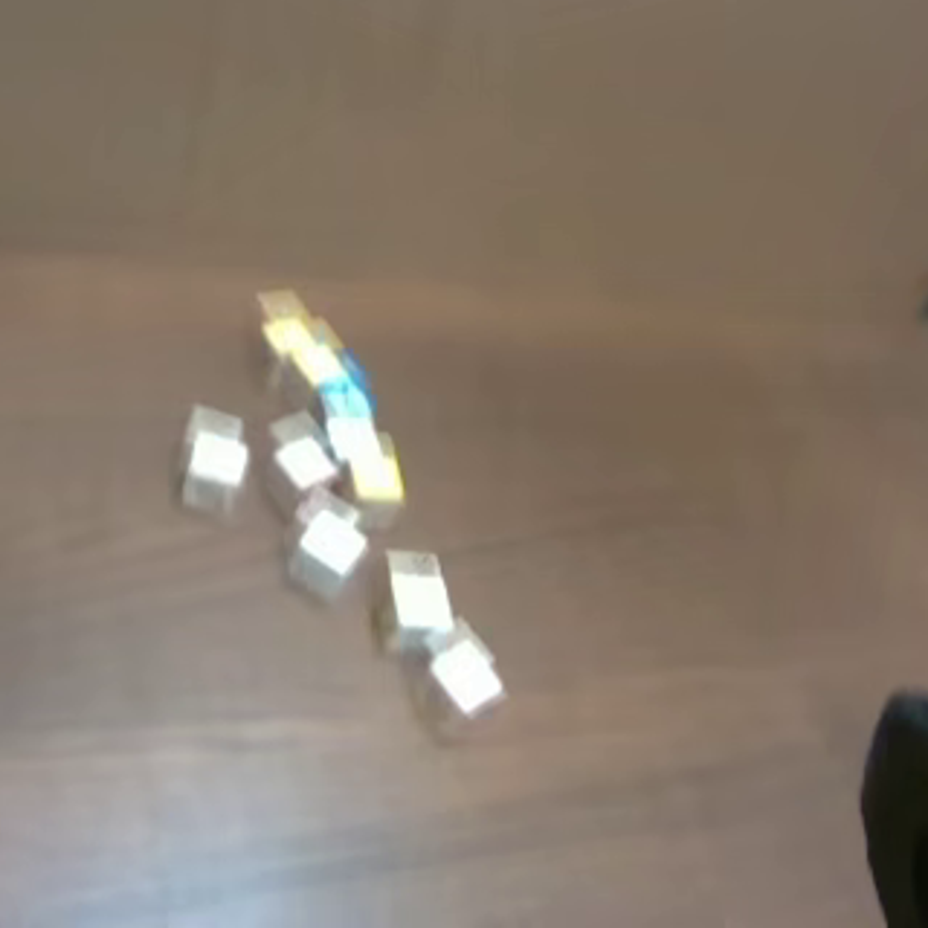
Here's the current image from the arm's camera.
How far is the block at pixel column 416, row 622 displaced sideways from the gripper fingers? A rough figure will do. -> 3 centimeters right
Robot, how far forward along the approach axis is the block at pixel column 416, row 622 from your fingertips? A rough figure will do. -> 33 centimeters
